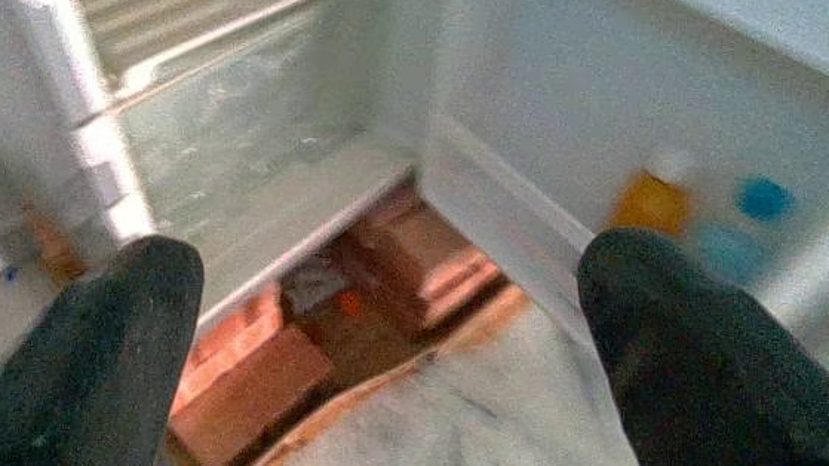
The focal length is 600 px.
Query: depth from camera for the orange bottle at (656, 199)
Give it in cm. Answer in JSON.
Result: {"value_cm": 42.9}
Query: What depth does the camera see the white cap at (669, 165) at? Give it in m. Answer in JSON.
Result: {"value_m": 0.421}
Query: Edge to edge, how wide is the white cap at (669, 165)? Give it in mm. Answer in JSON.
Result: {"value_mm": 31}
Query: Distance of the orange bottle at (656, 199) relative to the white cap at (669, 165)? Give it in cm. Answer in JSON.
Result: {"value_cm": 2.5}
